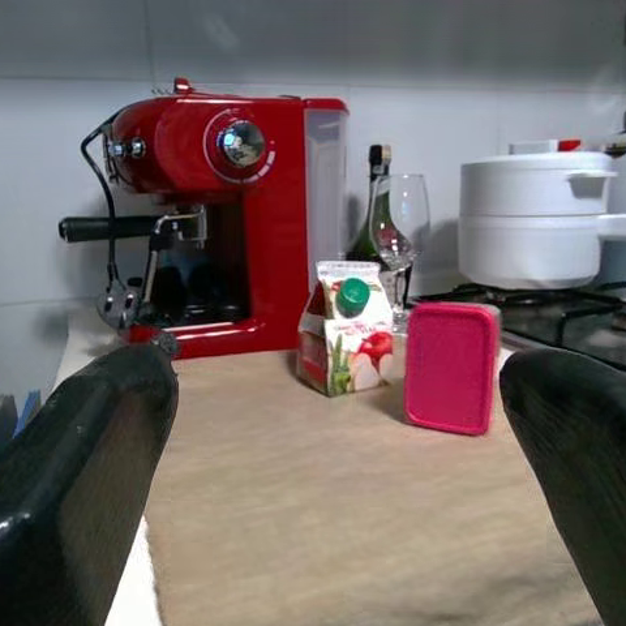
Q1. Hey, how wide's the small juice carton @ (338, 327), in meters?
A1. 0.09 meters

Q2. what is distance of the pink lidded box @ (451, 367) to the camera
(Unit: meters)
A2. 0.38 meters

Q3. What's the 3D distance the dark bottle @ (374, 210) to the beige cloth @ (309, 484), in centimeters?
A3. 50 centimeters

